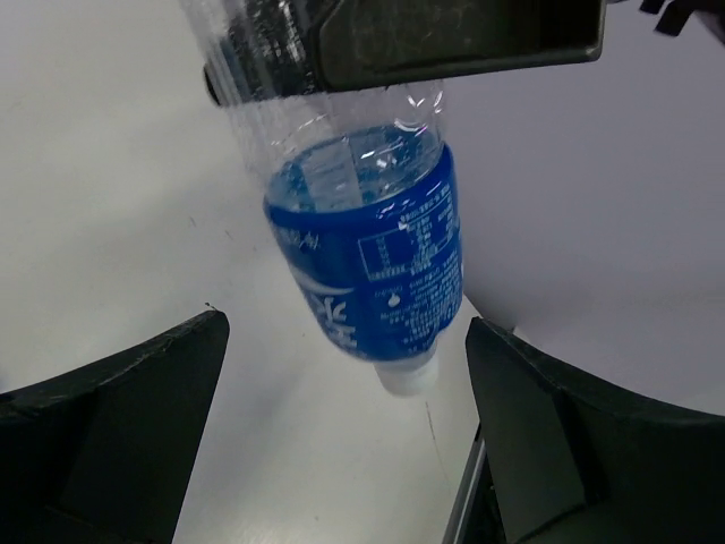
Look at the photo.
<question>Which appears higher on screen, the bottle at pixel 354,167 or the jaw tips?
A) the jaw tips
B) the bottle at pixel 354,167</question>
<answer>B)</answer>
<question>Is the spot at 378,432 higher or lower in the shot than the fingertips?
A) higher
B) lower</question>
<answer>B)</answer>
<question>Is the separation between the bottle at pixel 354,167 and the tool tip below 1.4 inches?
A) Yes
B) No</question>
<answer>B)</answer>
